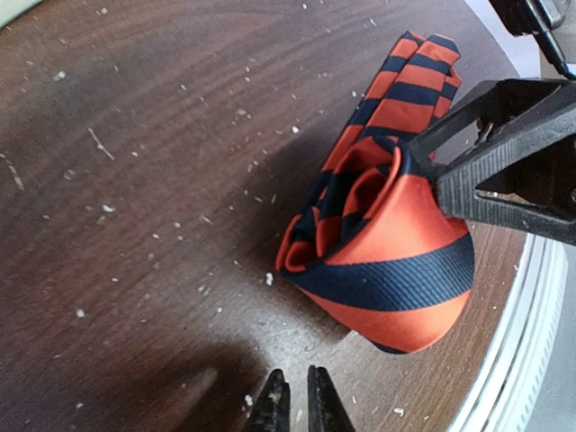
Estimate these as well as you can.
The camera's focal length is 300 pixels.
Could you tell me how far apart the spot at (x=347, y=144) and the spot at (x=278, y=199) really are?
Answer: distance from the spot at (x=347, y=144) to the spot at (x=278, y=199) is roughly 5.3 cm
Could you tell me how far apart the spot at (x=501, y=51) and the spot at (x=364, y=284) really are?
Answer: distance from the spot at (x=501, y=51) to the spot at (x=364, y=284) is roughly 55.9 cm
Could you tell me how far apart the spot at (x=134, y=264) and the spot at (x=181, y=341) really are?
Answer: distance from the spot at (x=134, y=264) to the spot at (x=181, y=341) is roughly 3.3 cm
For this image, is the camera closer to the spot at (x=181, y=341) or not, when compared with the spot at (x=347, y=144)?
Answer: yes
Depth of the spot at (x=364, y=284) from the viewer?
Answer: From where the picture was taken, the spot at (x=364, y=284) is about 8.9 cm away.
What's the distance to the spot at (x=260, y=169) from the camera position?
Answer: The range from the camera to the spot at (x=260, y=169) is 13.0 cm.
